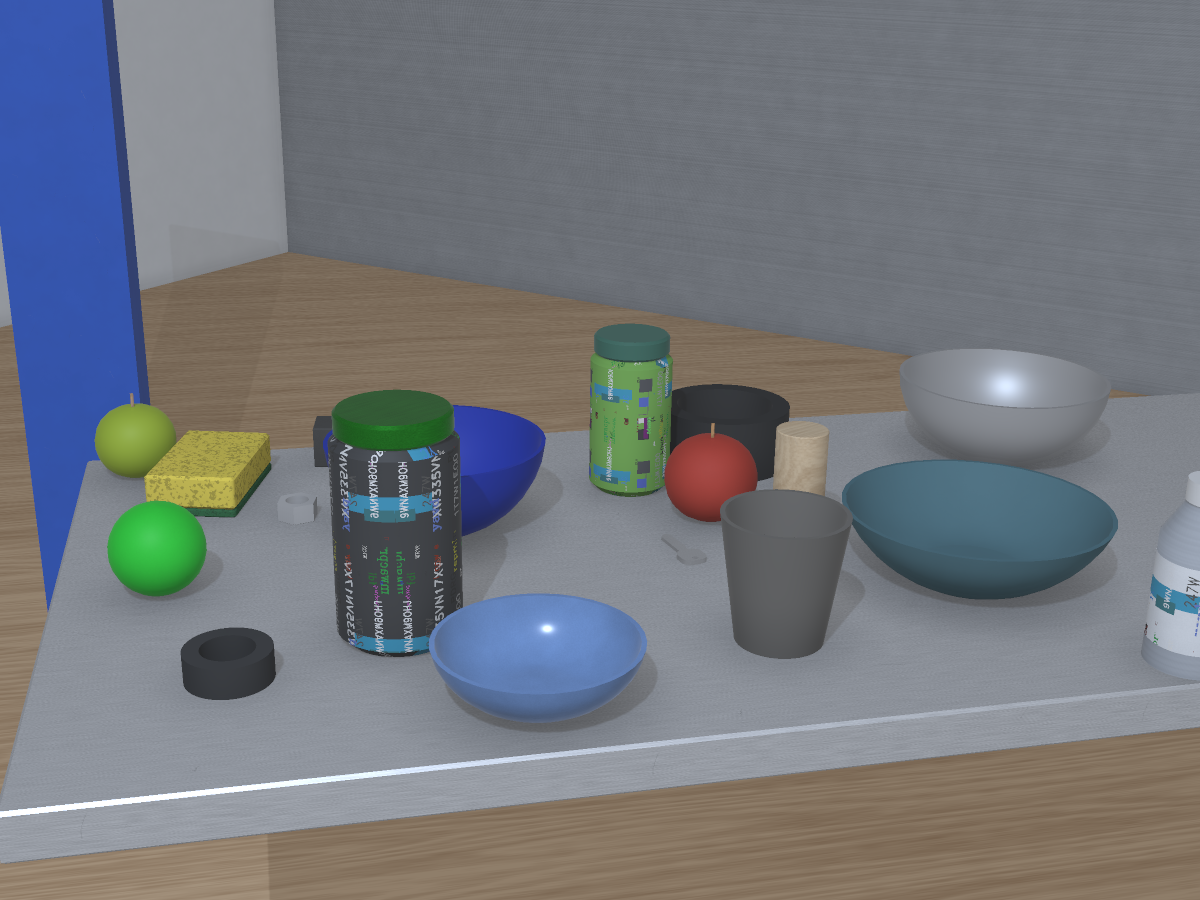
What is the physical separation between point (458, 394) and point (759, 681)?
272.1 cm

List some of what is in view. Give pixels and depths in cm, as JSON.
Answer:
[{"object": "bowl", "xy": [978, 526], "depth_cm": 106.1}]

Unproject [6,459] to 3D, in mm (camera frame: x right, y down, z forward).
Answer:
(-1219, 20, 3094)

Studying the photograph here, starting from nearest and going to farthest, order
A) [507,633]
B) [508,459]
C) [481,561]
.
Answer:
[507,633] < [481,561] < [508,459]

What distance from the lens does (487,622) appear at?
880mm

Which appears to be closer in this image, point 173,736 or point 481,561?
point 173,736

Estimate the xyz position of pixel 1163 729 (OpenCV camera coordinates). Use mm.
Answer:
(328, 163, 877)

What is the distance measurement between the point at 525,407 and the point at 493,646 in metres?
2.594

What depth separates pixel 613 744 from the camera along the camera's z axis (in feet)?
2.629

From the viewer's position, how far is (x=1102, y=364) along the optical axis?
3650 millimetres

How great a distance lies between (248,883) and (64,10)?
1.099 meters

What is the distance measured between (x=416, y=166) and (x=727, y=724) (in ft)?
12.868

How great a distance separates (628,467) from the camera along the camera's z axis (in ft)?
3.674

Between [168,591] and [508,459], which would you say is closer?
[168,591]

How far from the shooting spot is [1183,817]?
1.936m

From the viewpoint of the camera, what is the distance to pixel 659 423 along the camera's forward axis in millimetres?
1117

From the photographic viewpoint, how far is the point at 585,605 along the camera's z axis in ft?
2.900

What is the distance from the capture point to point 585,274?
4.355 m
